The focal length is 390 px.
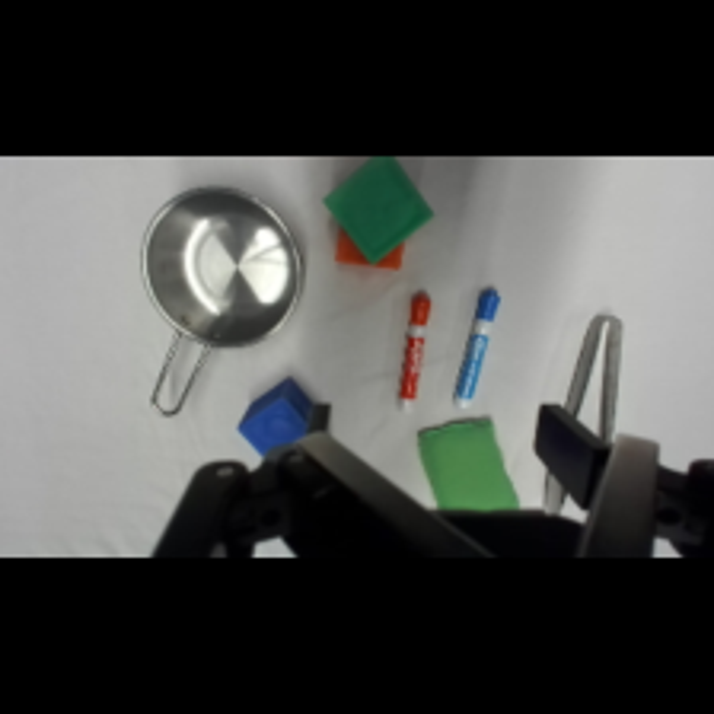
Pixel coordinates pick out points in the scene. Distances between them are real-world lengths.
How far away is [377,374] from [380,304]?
7.5 cm

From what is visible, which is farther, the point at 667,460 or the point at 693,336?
the point at 667,460

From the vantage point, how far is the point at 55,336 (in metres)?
0.39

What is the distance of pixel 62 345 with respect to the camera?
0.39m

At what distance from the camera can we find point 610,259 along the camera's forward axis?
0.39m

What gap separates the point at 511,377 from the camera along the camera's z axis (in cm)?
42.0

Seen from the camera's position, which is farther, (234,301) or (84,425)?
(84,425)

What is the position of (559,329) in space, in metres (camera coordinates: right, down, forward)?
(0.212, -0.034, 0.407)

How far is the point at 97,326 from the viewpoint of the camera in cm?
38.5

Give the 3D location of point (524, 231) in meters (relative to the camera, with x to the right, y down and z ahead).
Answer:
(0.162, -0.128, 0.377)

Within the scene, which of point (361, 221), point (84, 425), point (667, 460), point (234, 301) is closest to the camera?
point (361, 221)

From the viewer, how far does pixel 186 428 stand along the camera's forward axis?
42.0 cm

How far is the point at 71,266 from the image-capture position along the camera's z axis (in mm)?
367

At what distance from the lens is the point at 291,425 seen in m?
0.37

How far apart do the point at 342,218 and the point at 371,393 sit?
0.18m

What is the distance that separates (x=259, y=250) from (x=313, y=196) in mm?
72

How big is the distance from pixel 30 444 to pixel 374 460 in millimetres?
376

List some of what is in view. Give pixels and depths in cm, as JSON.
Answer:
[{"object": "blue-ended marker", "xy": [476, 345], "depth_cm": 39.3}, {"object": "steel bowl", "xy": [224, 269], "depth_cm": 36.9}, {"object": "blue cube", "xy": [275, 419], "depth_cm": 36.9}, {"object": "red block", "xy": [371, 259], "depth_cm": 33.0}, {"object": "red marker", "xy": [419, 345], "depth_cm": 39.0}, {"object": "flat green block", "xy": [466, 466], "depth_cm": 40.9}]
